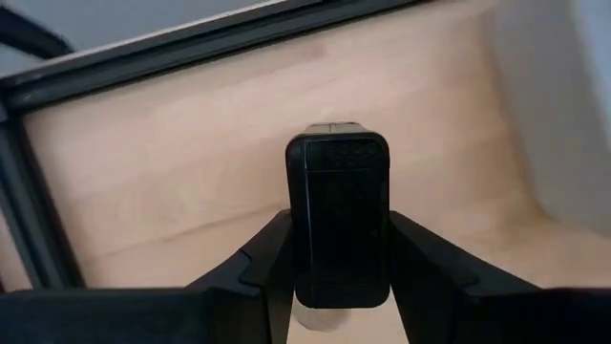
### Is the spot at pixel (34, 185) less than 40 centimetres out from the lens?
Yes.

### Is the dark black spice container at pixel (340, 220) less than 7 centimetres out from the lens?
No.

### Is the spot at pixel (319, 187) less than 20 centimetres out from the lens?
Yes.

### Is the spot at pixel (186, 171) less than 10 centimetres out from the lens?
No.

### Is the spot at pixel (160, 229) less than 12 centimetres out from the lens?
No.

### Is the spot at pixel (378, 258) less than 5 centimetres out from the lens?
No.

